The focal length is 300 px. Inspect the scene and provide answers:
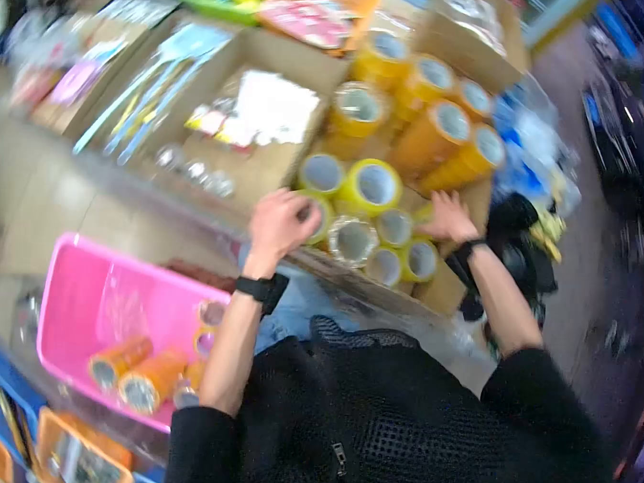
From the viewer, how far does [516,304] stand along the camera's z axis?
32.9 cm

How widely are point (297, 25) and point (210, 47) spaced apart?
0.759 feet

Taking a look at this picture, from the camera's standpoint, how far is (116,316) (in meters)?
0.782

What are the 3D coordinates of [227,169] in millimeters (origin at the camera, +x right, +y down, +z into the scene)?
(-210, -163, 628)

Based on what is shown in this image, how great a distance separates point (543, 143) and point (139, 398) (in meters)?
1.046

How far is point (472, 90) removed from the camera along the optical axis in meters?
0.477

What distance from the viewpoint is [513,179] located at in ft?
1.710

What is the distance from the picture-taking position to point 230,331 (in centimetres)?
37.5

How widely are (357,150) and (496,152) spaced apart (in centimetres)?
31.6

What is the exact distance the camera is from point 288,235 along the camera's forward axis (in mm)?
410

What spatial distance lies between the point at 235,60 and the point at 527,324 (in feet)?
2.607

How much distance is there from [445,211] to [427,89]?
0.240 meters

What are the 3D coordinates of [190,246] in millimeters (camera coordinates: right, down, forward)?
(-562, 24, 1186)

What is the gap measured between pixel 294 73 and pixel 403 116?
0.287m

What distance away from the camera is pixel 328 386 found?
1.123 ft

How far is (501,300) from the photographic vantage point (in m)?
0.340

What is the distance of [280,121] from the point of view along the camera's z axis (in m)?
0.661

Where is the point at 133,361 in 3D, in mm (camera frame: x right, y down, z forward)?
(-487, 326, 618)
